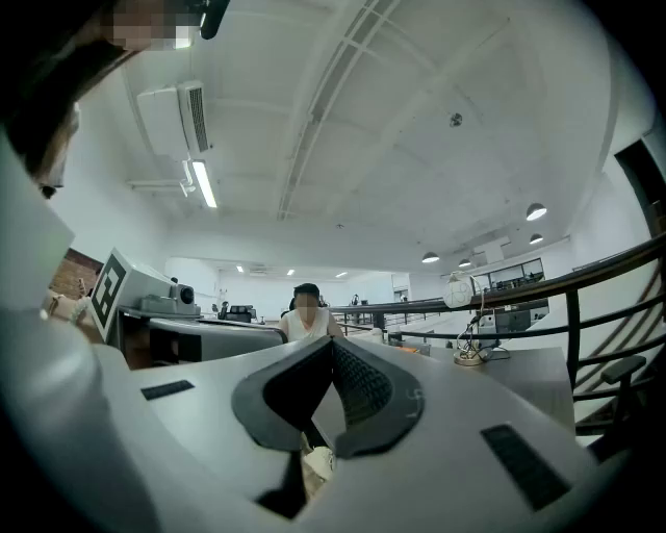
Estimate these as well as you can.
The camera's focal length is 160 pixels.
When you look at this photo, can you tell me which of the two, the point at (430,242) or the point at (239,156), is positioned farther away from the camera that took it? My answer is the point at (430,242).
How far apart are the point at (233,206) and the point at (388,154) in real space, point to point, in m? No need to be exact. The distance is about 3.6 metres.
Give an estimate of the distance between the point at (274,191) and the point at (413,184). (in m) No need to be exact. Best guess: 3.0 metres.
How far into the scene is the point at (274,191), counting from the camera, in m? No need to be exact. I'd say 3.0 metres.
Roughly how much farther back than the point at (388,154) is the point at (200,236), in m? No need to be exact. Approximately 0.9 metres.
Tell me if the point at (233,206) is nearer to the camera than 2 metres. no
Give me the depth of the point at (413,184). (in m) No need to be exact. Estimated at 3.1 metres.
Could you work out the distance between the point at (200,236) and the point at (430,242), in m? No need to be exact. Approximately 7.1 metres.
